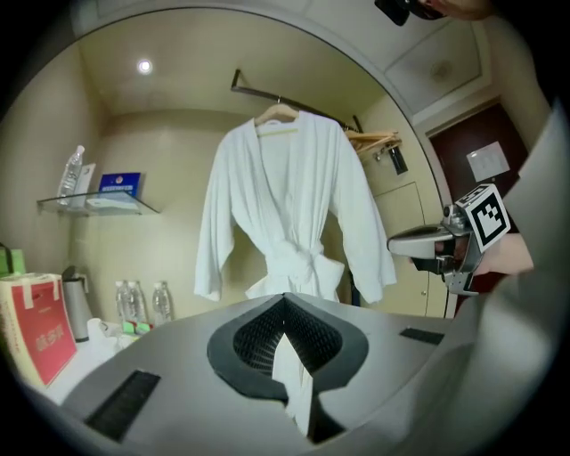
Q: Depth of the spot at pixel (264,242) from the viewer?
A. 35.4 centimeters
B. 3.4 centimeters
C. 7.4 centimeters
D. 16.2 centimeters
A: A
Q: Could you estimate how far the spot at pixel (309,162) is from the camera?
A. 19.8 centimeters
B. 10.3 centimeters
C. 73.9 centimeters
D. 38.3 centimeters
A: D
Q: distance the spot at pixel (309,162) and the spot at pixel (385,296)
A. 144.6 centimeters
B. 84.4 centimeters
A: B
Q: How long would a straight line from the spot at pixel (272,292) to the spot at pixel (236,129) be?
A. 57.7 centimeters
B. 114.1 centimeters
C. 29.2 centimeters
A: A
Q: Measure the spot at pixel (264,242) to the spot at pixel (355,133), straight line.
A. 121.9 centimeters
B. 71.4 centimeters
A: B
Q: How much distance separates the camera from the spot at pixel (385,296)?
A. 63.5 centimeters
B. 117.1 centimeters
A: A
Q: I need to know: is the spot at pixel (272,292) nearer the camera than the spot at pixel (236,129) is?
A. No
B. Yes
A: B
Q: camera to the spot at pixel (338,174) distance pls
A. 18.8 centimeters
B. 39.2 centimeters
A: B
